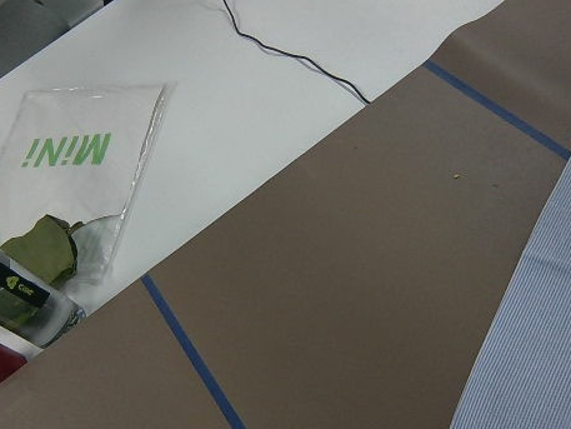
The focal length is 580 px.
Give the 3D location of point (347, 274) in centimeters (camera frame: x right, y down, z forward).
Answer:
(6.0, 5.8, 55.5)

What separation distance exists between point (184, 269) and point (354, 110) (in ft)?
1.134

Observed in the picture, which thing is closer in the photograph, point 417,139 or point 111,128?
point 417,139

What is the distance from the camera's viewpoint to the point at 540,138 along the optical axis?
57.4 cm

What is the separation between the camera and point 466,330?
0.490 meters

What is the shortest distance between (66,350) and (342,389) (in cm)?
29.7

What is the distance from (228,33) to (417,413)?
730 mm

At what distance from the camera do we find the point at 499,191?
555mm

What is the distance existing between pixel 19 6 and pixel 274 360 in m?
1.837

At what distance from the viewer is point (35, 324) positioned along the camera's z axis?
0.675 meters

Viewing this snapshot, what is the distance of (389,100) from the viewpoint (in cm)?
66.1

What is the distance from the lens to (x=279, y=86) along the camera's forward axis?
885mm

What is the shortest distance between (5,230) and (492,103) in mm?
700

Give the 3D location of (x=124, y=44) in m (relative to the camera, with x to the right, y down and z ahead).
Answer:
(-0.283, -0.299, 1.058)

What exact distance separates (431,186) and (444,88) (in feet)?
0.437

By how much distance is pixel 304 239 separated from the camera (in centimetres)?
59.2

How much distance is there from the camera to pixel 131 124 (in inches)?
36.57

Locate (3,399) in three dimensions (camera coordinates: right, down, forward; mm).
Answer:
(-289, 189, 594)

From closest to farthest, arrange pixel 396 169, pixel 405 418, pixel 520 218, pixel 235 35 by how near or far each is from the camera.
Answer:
pixel 405 418
pixel 520 218
pixel 396 169
pixel 235 35

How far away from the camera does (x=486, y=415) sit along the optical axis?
1.457ft

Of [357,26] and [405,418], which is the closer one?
[405,418]

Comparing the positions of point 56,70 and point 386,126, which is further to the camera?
point 56,70

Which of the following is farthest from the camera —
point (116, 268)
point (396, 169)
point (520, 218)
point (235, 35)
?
point (235, 35)
